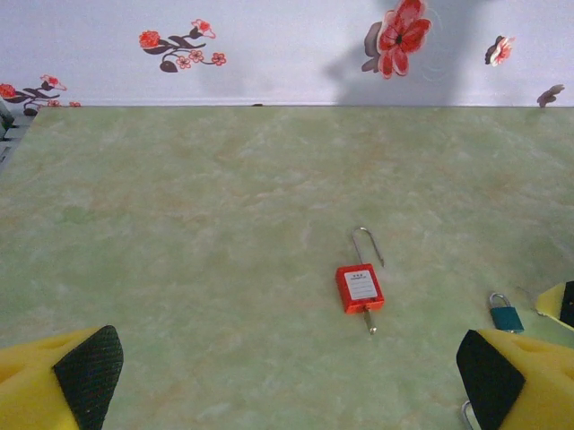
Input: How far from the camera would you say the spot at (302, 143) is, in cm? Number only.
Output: 51.7
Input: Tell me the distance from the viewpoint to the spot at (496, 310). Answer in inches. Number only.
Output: 14.3
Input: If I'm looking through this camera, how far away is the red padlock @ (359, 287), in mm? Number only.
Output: 360
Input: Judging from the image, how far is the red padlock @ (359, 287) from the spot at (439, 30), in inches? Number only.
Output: 15.1
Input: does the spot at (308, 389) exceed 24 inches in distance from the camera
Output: no
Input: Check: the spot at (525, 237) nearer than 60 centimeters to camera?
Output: yes
